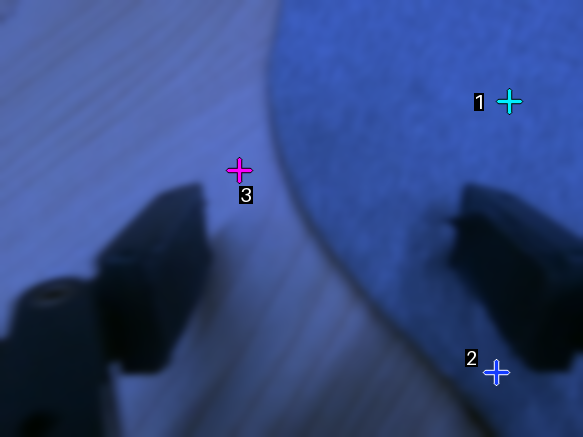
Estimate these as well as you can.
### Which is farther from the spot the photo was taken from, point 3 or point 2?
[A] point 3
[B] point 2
A

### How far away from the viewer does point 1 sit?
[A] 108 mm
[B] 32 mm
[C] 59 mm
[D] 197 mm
A

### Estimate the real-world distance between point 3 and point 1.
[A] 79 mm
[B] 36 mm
A

